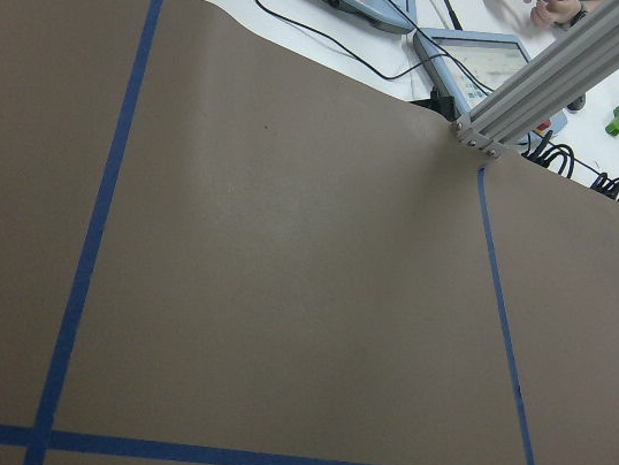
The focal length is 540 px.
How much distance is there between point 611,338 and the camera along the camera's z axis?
2.046ft

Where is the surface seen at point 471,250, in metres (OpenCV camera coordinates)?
(0.170, 0.019, 0.564)

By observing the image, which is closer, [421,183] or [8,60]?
[8,60]

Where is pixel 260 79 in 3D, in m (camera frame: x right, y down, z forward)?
(-0.047, -0.147, 0.515)

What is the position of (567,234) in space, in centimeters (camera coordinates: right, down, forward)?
(32.7, 0.2, 67.7)

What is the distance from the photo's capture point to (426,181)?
57.7cm

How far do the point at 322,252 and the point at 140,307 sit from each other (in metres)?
0.164

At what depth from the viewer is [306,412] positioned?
0.388 metres

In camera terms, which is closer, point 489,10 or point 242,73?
point 242,73

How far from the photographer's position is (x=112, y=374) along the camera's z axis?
33.3 cm

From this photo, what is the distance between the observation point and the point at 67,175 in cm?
37.5

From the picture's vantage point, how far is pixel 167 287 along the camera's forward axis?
0.376 m

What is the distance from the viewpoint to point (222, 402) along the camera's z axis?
14.18 inches

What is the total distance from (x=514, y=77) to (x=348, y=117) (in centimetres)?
18.8

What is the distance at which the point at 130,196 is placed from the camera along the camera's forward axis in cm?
39.2

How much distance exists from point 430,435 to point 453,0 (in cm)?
89.0

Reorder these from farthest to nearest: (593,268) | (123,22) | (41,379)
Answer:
1. (593,268)
2. (123,22)
3. (41,379)

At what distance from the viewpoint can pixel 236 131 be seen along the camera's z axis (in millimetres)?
471

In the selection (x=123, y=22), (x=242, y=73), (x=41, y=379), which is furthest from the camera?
(x=242, y=73)

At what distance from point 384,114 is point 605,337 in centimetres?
36.3

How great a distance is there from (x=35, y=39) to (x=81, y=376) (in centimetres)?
26.1

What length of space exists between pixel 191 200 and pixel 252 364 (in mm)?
134

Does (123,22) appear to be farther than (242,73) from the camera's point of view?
No
